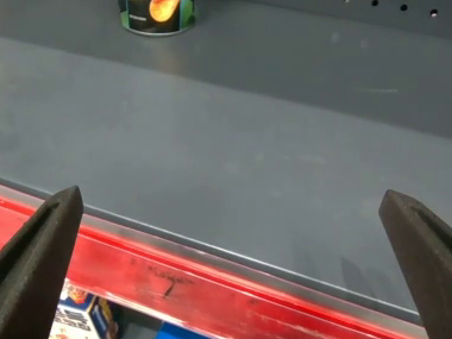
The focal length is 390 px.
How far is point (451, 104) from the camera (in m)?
0.264
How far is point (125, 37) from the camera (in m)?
0.324
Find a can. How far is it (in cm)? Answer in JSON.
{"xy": [156, 24], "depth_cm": 31.7}
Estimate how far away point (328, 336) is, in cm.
17.9
